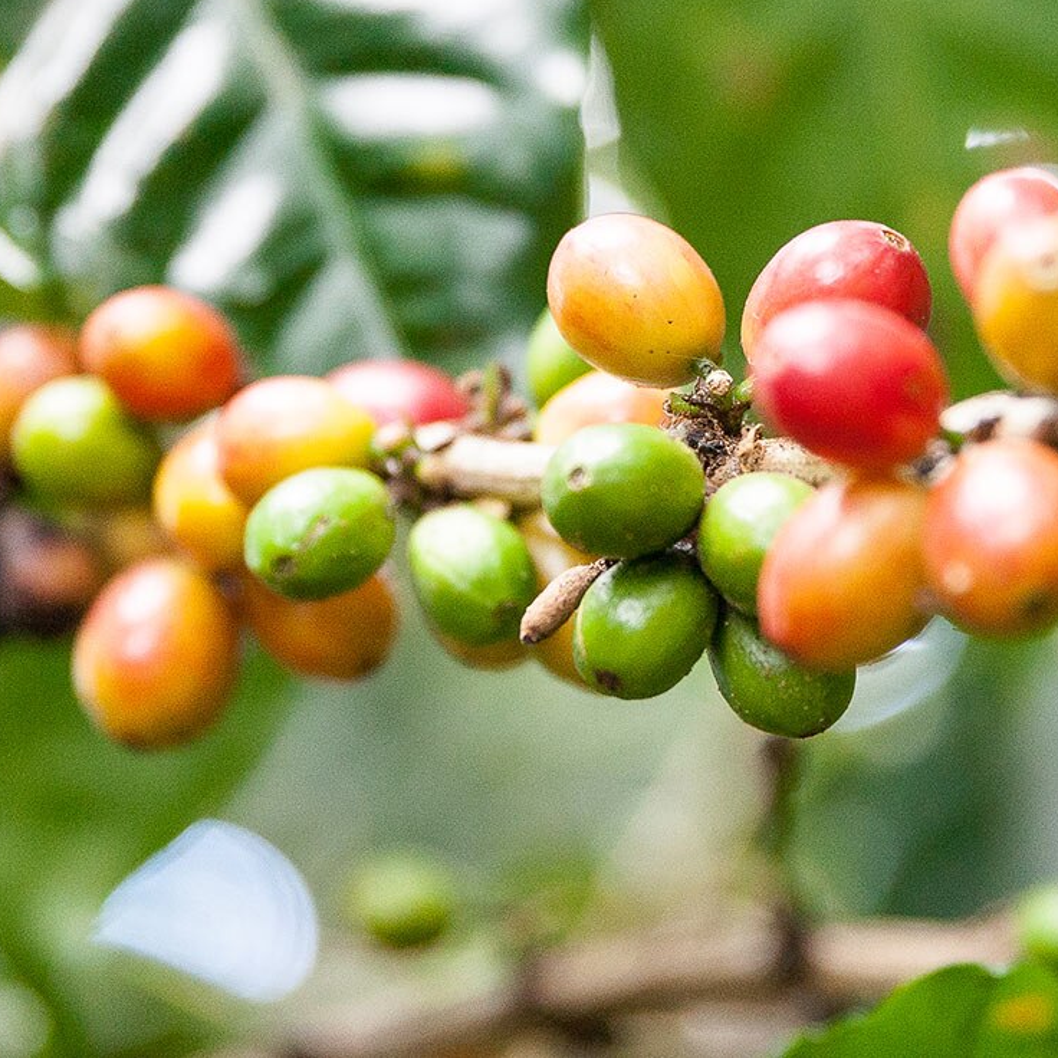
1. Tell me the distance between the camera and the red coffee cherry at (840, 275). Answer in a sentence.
The camera's distance to the red coffee cherry at (840, 275) comes out to 0.161 metres.
